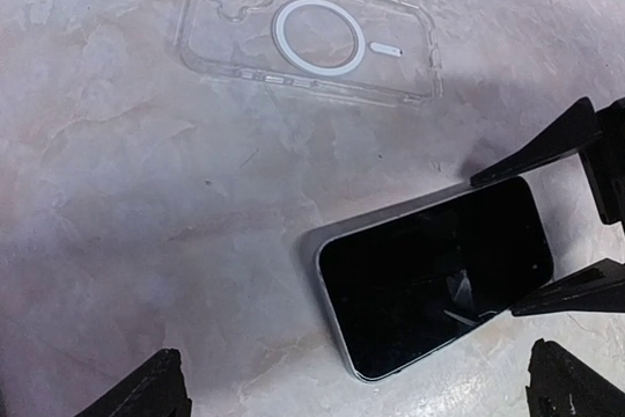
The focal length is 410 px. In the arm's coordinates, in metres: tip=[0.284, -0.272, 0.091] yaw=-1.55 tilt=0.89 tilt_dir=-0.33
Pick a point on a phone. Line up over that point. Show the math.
Phone: pixel (413, 280)
Spot straight below the gripper: (282, 351)
Gap right in the picture ~ 0.063 m
Gap up in the picture ~ 0.033 m
Picture right, in the arm's axes = (cos(yaw), sin(yaw)) = (cos(-1.55), sin(-1.55)) = (0.021, -1.000)
Picture up, in the arm's axes = (-sin(yaw), cos(yaw)) = (1.000, 0.021)
Move = gap right * picture right + gap up * picture up = 0.063 * (0.021, -1.000) + 0.033 * (1.000, 0.021) = (0.034, -0.062) m
Goal = tip + move = (0.284, -0.272) + (0.034, -0.062) = (0.318, -0.334) m
Distance to move = sqrt(0.034**2 + (-0.062)**2) = 0.071 m
Already lined up (within 0.02 m)? 0.071 >= 0.02, so no
